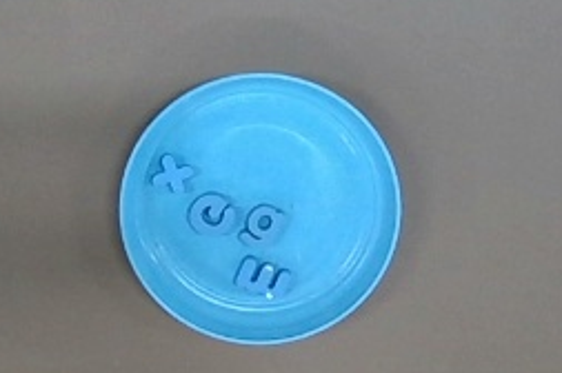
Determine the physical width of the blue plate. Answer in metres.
0.197 meters
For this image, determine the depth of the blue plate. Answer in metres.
0.623 meters
